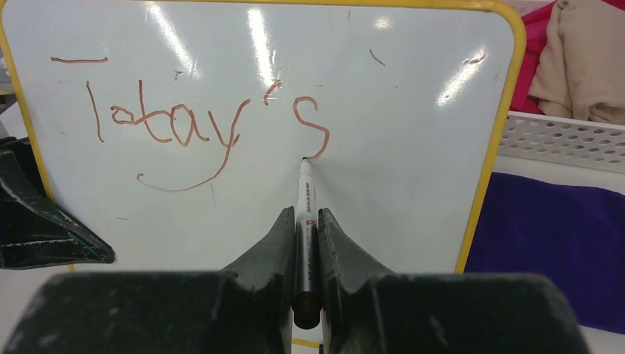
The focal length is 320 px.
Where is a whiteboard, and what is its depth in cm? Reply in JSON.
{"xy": [391, 77], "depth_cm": 19.4}
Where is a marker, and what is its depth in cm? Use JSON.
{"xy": [306, 304], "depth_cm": 9.2}
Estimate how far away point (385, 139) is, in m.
0.21
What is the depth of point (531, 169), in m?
0.38
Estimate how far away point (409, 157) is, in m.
0.21
